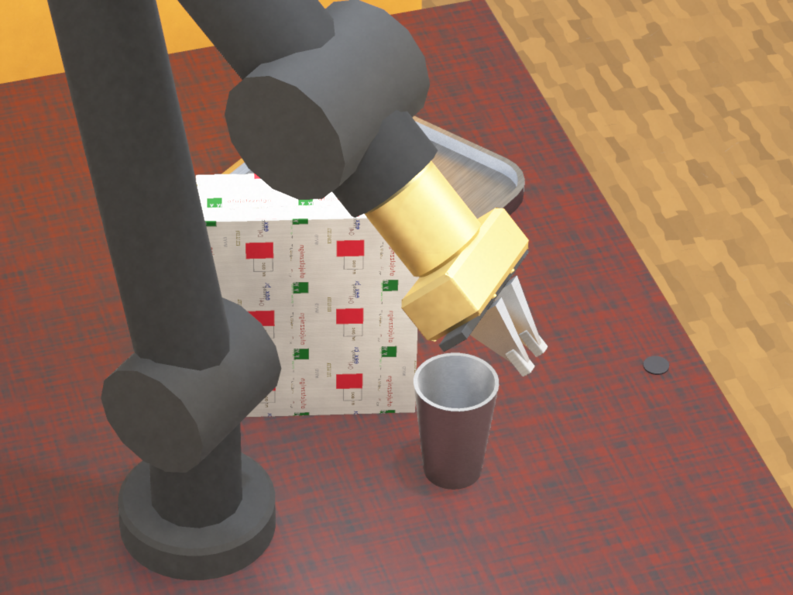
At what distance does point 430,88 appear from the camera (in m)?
2.582

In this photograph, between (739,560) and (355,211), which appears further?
(739,560)

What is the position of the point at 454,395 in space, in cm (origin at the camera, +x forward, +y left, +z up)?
(218.6, -4.6, -7.8)

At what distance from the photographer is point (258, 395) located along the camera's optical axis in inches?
80.70

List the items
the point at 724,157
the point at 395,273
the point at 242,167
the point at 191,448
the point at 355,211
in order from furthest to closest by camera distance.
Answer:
the point at 724,157 → the point at 242,167 → the point at 395,273 → the point at 191,448 → the point at 355,211

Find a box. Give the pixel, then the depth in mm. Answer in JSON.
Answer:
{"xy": [314, 297], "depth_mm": 2162}

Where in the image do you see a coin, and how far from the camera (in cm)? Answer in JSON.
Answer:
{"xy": [656, 365], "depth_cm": 229.7}

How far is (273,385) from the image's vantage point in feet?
6.792

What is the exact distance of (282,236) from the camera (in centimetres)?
212.0

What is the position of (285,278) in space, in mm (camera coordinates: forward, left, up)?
(2148, 86, 15)

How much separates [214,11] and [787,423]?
172.6 cm

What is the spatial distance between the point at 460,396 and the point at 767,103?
173.1cm

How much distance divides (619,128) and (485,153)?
130.9cm

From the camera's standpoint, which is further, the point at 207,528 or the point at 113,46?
the point at 207,528

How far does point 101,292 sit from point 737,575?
60.6 centimetres

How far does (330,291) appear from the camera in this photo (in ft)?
7.085

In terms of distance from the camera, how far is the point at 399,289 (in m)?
2.162

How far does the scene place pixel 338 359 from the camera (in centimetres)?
220.8

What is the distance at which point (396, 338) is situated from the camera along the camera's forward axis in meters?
2.196
